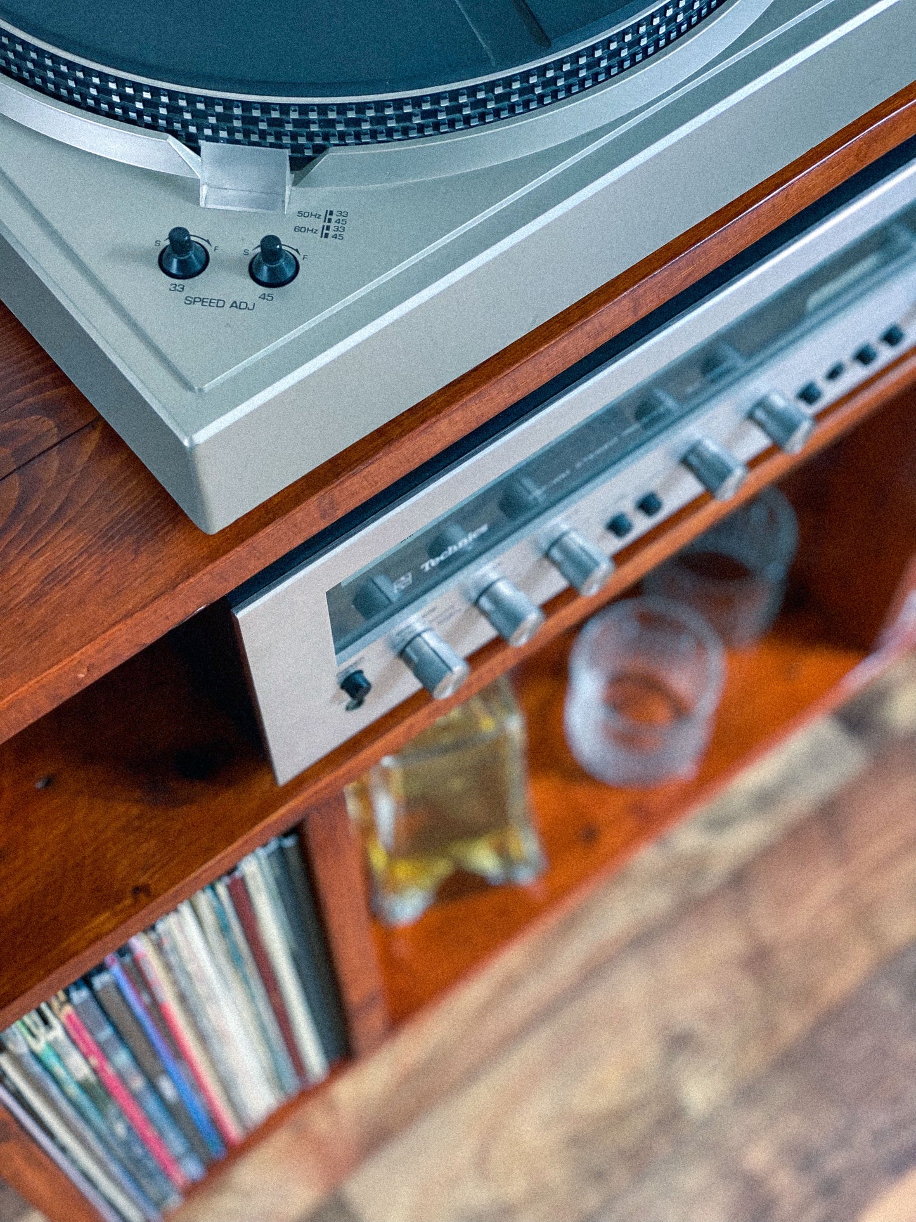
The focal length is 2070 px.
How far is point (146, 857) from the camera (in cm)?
114.8
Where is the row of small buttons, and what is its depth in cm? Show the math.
Pixel: (859, 357)
Edge pixels: (800, 399), (903, 329)
Apparent size = sqrt((903 - 800)^2 + (399 - 329)^2) = 125 px
Real size ≈ 7.5 cm
Distance = focal length * real size / apparent size = 2070 * 7.5 / 125 = 124.2 cm
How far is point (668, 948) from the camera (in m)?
1.743
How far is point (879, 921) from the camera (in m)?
1.761
